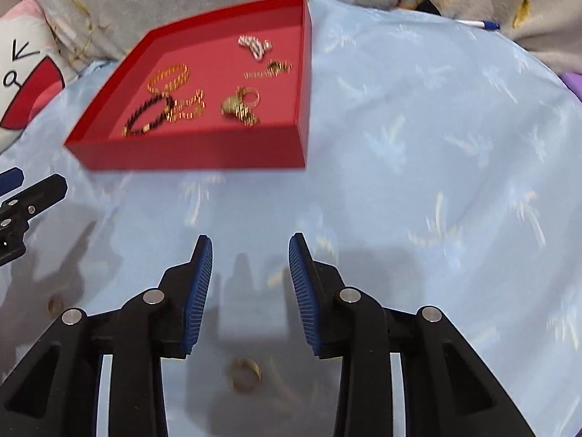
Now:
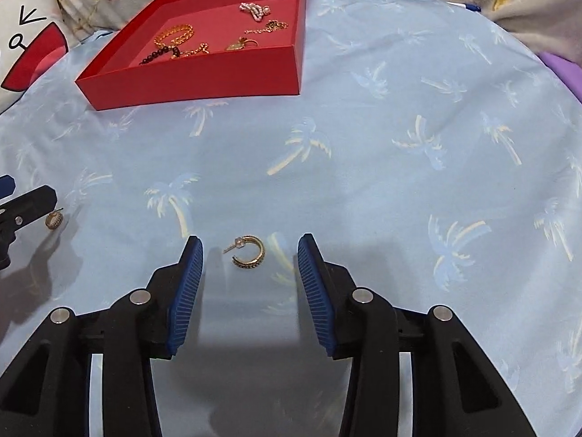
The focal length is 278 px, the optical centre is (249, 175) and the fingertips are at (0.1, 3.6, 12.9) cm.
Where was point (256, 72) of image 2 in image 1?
[256, 149]
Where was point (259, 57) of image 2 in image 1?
[259, 134]
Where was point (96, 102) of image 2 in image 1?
[88, 163]
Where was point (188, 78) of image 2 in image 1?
[182, 150]
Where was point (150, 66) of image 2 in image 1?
[139, 140]
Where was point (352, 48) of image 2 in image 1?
[365, 97]
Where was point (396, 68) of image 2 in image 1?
[415, 124]
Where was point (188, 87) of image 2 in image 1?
[183, 157]
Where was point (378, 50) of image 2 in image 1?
[395, 99]
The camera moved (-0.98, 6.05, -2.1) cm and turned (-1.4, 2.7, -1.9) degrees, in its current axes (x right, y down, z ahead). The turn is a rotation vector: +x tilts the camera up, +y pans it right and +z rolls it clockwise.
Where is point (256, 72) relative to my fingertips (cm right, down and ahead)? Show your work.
Same point in image 1: (256, 149)
Lens distortion: too large to triangulate
Estimated depth ~ 21.5 cm
Right of the camera ~ 0.6 cm
Down from the camera ~ -8.4 cm
From the fingertips = (right, down, depth) - fingertips = (0.6, -8.4, 21.5) - (0.1, 3.6, 12.9) = (0.5, -12.0, 8.6) cm
Between the fingers? no
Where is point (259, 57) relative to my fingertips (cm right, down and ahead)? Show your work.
Same point in image 1: (259, 134)
Lens distortion: too large to triangulate
Estimated depth ~ 20.3 cm
Right of the camera ~ 0.7 cm
Down from the camera ~ -9.2 cm
From the fingertips = (right, down, depth) - fingertips = (0.7, -9.2, 20.3) - (0.1, 3.6, 12.9) = (0.6, -12.8, 7.4) cm
Between the fingers? no
